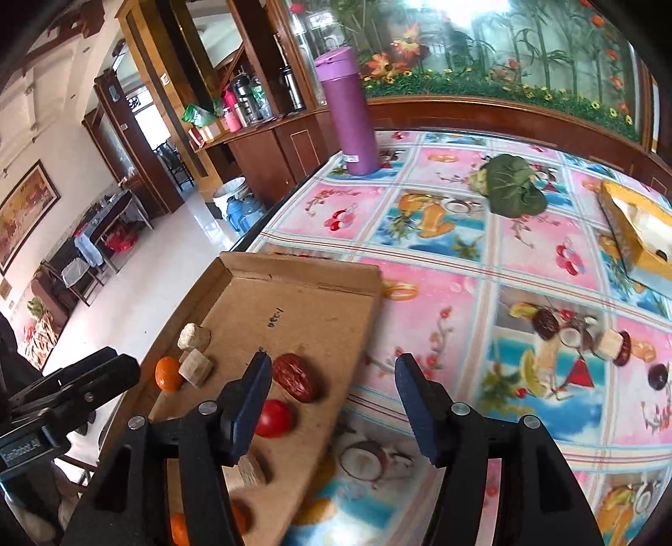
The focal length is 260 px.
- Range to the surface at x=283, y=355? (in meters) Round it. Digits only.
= 0.19
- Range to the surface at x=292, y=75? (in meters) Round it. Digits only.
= 1.07
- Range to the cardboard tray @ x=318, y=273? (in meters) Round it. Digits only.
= 0.25
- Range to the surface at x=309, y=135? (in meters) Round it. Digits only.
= 1.26
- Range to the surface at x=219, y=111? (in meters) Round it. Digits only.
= 1.44
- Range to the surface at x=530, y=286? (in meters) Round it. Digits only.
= 0.19
